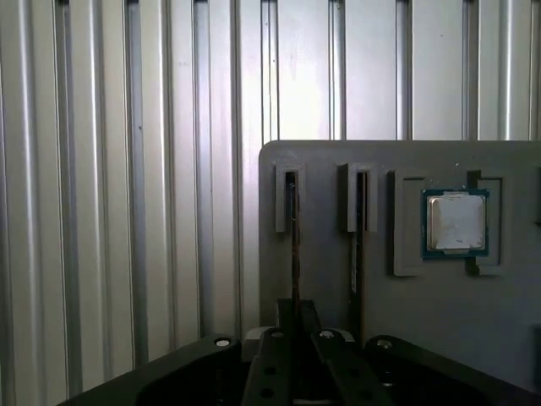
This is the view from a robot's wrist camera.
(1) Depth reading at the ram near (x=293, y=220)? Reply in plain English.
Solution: The camera depth at the ram near (x=293, y=220) is 7.1 inches.
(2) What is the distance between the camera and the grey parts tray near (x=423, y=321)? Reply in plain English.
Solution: The range from the camera to the grey parts tray near (x=423, y=321) is 7.5 inches.
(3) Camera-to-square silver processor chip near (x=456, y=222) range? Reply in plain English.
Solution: The camera depth at the square silver processor chip near (x=456, y=222) is 7.0 inches.
